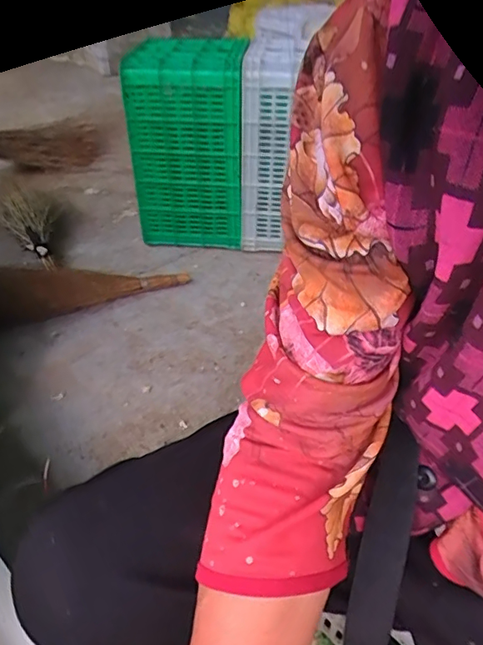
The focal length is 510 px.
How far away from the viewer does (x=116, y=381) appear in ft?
3.71

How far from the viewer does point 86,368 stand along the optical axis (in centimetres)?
116.8

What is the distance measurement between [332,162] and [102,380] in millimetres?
982

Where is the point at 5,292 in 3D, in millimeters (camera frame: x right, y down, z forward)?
(-513, -64, 1106)

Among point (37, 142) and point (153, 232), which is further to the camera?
point (37, 142)

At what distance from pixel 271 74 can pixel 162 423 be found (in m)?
0.90

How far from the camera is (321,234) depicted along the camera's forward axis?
256 millimetres

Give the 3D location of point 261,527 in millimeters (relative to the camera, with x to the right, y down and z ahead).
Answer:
(11, 115, 285)

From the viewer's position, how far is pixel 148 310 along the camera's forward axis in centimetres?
133.1

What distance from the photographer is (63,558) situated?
34.9 cm

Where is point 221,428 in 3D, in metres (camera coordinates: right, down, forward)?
(-0.018, 0.093, 0.445)

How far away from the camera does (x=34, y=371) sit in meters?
1.14

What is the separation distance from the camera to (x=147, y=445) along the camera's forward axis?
39.20 inches

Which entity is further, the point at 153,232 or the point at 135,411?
the point at 153,232

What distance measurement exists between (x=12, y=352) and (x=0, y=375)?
0.09 metres

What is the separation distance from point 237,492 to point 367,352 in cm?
11.3

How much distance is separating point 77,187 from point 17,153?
0.853 feet

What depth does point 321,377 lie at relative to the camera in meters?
0.28

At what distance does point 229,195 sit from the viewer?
4.888ft

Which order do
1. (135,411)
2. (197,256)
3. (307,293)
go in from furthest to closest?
(197,256) > (135,411) > (307,293)

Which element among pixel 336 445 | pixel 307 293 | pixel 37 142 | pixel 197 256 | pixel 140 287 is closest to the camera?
pixel 307 293

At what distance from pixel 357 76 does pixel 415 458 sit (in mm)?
260

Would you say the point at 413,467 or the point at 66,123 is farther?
the point at 66,123
